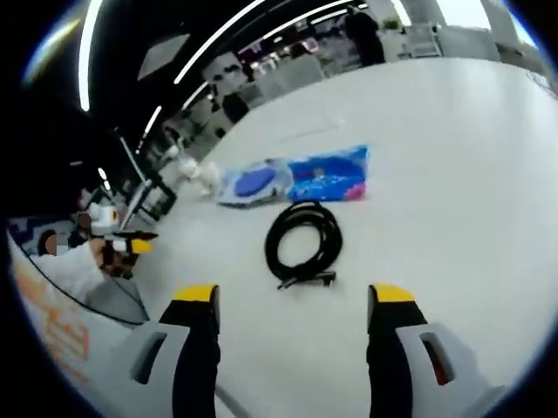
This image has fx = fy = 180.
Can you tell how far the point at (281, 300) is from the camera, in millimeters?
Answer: Approx. 192 mm
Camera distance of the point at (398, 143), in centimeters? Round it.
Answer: Approx. 25 cm
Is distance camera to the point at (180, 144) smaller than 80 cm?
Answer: Nope
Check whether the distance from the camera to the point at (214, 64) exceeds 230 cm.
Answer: Yep
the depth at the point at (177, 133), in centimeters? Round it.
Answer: Approx. 378 cm
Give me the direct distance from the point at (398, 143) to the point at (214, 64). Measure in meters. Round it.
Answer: Approx. 4.42 m
